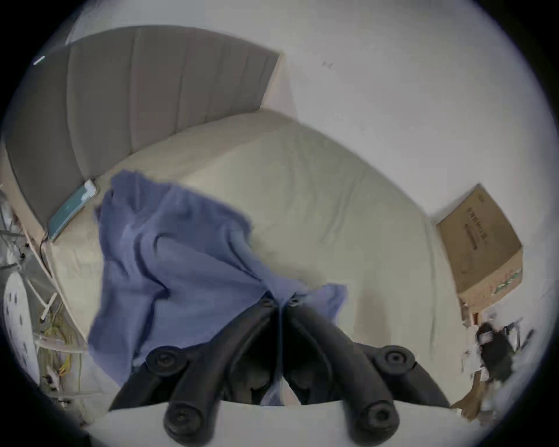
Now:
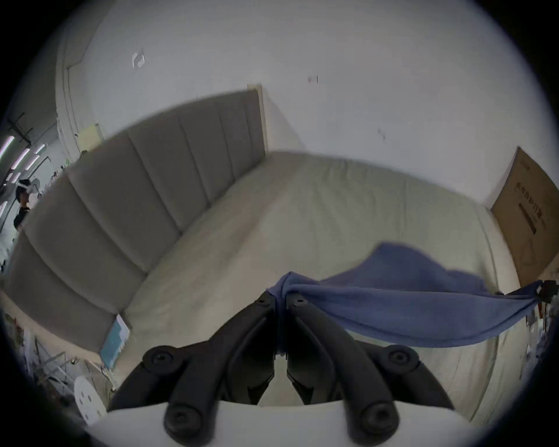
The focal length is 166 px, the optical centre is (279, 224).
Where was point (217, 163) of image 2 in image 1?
[227, 91]
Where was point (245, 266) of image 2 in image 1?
[232, 158]
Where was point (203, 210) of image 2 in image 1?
[201, 121]
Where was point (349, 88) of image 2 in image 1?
[351, 85]
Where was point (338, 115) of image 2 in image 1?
[333, 100]
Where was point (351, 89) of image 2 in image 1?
[352, 86]
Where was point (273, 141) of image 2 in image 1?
[270, 100]
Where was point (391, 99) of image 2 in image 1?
[380, 105]
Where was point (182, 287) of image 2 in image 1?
[169, 158]
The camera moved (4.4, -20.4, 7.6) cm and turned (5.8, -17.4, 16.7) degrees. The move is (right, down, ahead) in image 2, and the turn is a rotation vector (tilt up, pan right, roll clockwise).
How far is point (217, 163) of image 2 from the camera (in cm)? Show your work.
In image 1: (227, 91)
Lens distortion: too large to triangulate
Depth by eye ≈ 53.2 cm
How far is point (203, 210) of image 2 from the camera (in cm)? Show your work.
In image 1: (201, 121)
Lens distortion: too large to triangulate
Depth by eye ≈ 52.8 cm
